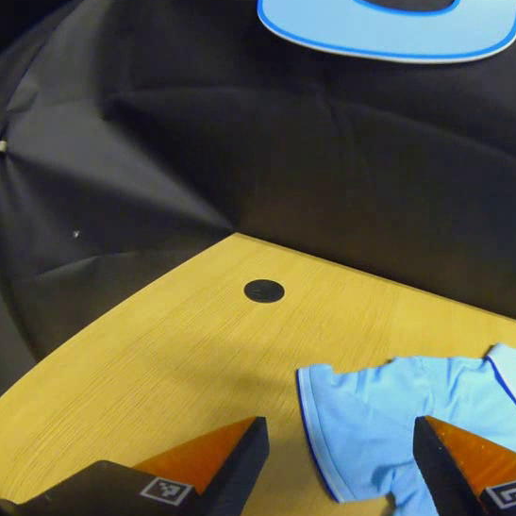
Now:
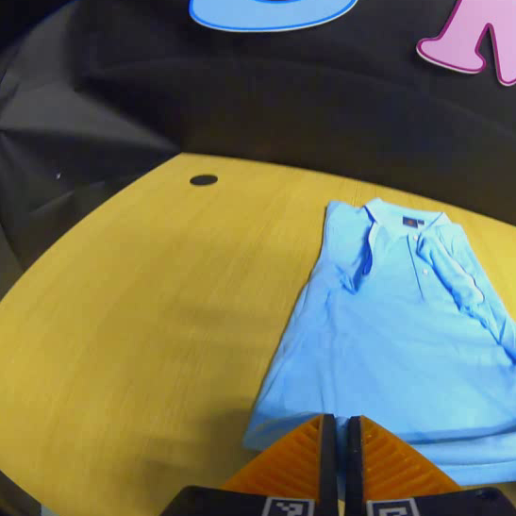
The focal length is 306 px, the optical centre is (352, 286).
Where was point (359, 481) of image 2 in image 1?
on the gripper
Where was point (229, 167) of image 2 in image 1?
[300, 268]
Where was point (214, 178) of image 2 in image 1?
[280, 289]
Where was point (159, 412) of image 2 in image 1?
out of view
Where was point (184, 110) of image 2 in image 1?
[240, 170]
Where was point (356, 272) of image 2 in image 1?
hidden
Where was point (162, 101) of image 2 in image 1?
[209, 149]
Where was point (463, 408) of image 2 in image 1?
out of view
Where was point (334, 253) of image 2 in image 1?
hidden
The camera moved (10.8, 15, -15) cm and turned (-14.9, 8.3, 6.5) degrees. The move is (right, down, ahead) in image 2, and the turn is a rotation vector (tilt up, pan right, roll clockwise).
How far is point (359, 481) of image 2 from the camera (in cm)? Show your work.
Match in image 1: it moves with the camera, so can't triangulate
Depth by eye ≈ 8.1 cm
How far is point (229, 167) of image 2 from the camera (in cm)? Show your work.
Match in image 1: (300, 268)
Lens distortion: too large to triangulate
Depth by eye ≈ 54.6 cm
